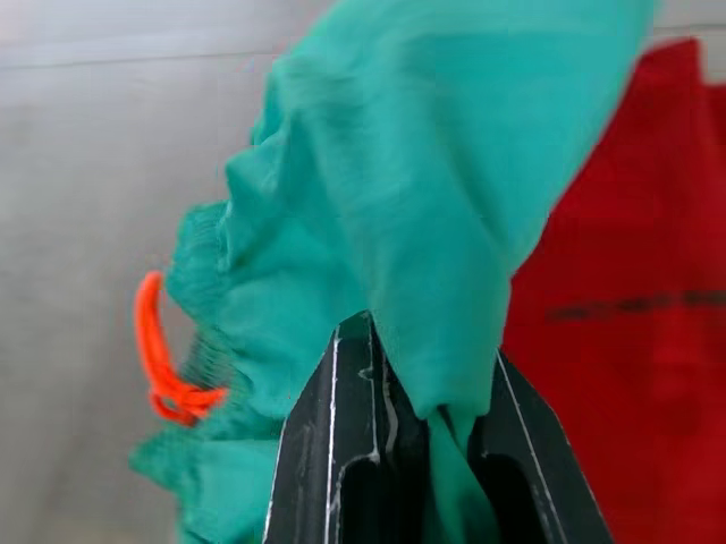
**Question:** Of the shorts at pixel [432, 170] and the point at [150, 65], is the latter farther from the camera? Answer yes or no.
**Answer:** Yes.

